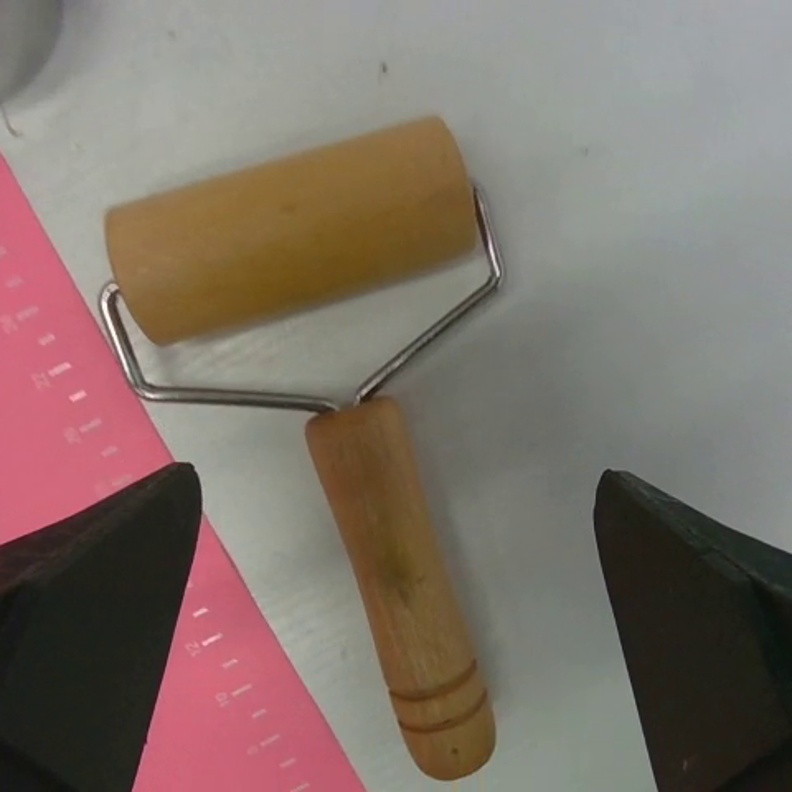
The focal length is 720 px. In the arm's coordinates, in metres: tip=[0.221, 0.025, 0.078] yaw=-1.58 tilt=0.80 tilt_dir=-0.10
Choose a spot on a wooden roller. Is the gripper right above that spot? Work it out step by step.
Wooden roller: at (268, 240)
Spot straight below the gripper: (382, 445)
Gap right in the picture ≈ -0.030 m
Gap up in the picture ≈ 0.055 m
Picture right, in the arm's axes = (cos(yaw), sin(yaw)) = (cos(-1.58), sin(-1.58)) = (-0.009, -1.000)
Picture up, in the arm's axes = (-sin(yaw), cos(yaw)) = (1.000, -0.009)
Move = gap right * picture right + gap up * picture up = -0.030 * (-0.009, -1.000) + 0.055 * (1.000, -0.009) = (0.055, 0.030) m
Goal = tip + move = (0.221, 0.025) + (0.055, 0.030) = (0.276, 0.055) m
Distance to move = sqrt(0.055^2 + 0.030^2) = 0.063 m
Lined up (within 0.02 m)? 0.063 >= 0.02, so no
